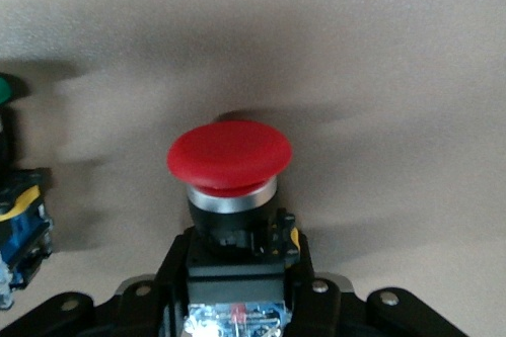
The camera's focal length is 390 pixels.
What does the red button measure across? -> 1.5 inches.
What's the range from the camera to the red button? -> 4.8 inches.
